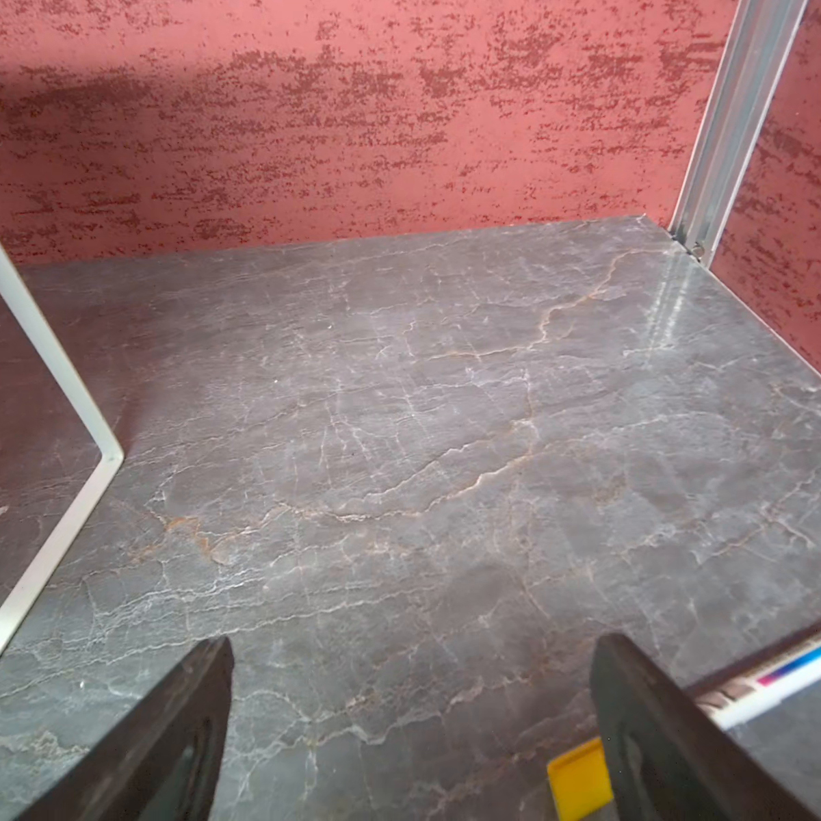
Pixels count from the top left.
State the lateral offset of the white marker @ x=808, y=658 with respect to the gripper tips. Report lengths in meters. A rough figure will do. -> right 0.14 meters
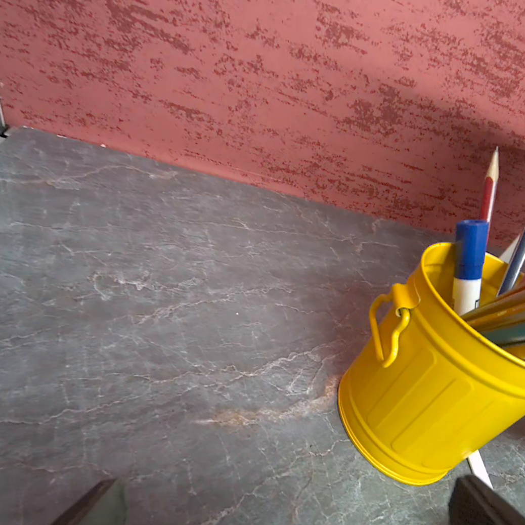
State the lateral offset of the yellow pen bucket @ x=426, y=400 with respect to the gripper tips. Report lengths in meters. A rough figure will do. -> right 0.07 meters
